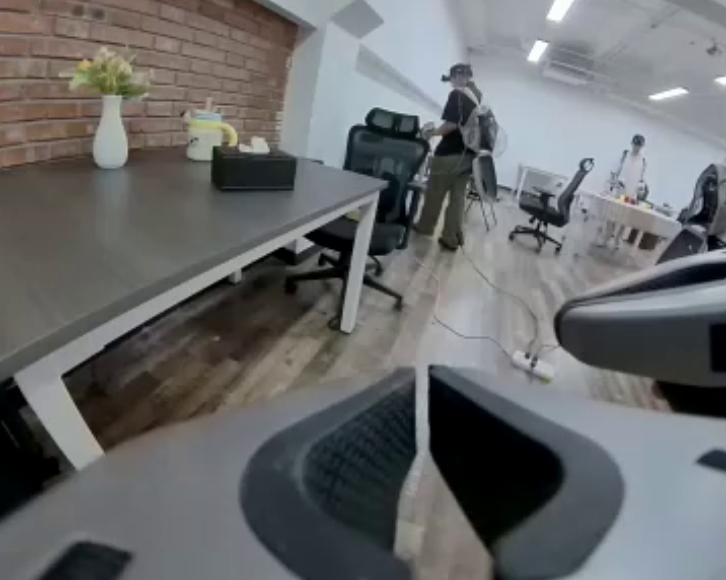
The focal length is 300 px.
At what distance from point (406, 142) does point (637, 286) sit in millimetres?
1844

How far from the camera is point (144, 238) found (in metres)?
0.47

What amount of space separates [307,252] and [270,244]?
145.6 centimetres

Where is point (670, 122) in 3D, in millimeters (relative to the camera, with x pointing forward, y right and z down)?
(3065, 5170, -2610)

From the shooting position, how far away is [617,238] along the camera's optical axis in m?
3.34

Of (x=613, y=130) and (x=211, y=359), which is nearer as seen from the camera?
(x=211, y=359)

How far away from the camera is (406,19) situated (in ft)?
6.67

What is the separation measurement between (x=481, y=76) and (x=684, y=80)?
11.568ft

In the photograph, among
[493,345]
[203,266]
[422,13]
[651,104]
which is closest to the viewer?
[203,266]

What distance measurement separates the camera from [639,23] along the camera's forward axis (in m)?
1.83

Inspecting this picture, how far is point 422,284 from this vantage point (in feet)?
6.73

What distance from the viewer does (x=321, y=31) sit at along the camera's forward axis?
4.225 ft

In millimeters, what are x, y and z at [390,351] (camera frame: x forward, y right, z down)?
(1470, 125, 295)

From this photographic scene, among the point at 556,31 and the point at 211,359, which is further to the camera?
the point at 556,31

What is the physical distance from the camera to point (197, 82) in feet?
3.37

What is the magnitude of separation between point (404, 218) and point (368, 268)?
438 millimetres

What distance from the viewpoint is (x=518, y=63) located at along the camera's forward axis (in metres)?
3.70

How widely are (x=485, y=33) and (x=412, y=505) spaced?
5999 millimetres

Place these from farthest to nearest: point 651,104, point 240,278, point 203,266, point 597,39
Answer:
1. point 651,104
2. point 597,39
3. point 240,278
4. point 203,266

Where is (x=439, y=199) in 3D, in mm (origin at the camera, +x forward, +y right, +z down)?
(2647, 689, -819)

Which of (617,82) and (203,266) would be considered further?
(617,82)

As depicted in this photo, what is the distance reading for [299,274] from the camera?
1726 millimetres

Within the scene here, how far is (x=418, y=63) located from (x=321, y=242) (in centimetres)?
266.1
